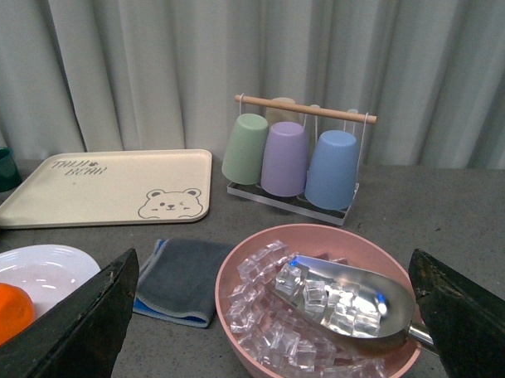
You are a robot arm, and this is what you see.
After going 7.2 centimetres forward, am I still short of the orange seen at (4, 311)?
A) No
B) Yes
B
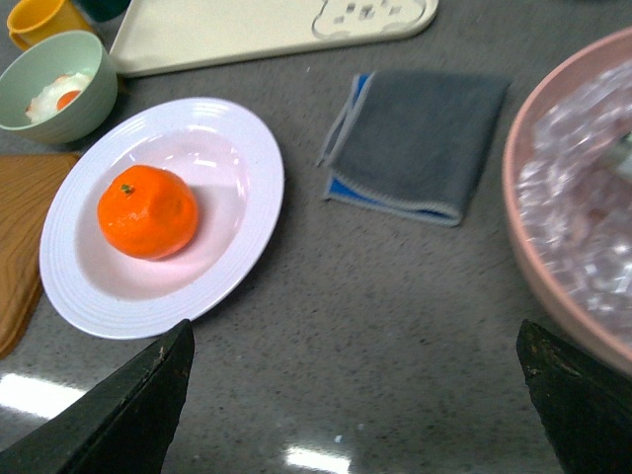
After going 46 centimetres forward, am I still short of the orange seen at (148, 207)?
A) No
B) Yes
A
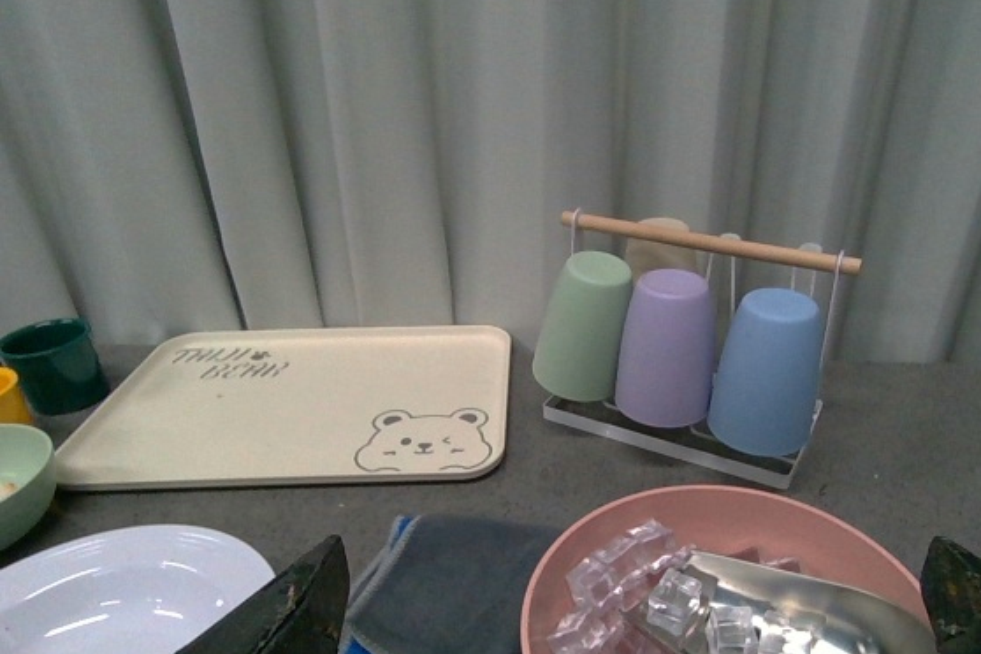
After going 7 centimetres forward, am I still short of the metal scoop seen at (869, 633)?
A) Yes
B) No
A
